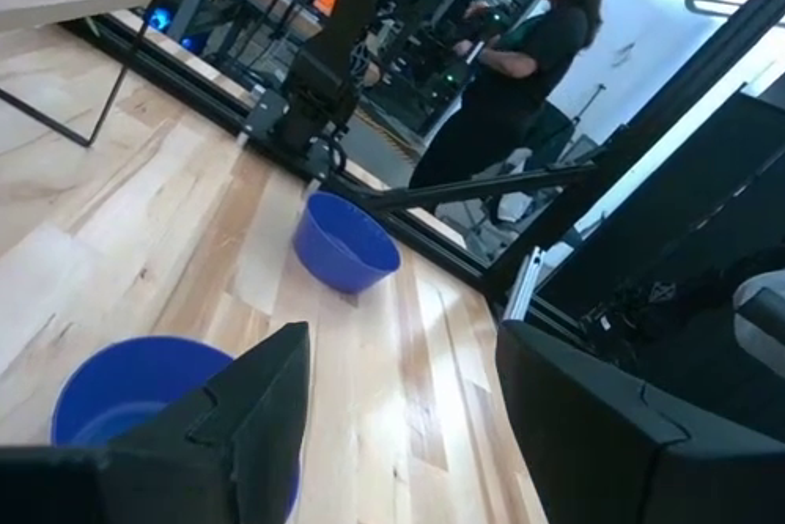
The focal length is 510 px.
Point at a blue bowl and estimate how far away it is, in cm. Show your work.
Position in the image: (332, 250)
Endpoints: (302, 214), (382, 278)
Span in the image = √((382 − 302)² + (278 − 214)²) = 102 px
Physical span ≈ 10.5 cm
Distance = focal length × physical span ÷ span in the image = 510 × 10.5 ÷ 102 = 52.5 cm
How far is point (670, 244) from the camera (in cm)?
259.1
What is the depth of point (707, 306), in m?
0.78
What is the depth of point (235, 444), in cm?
6.1
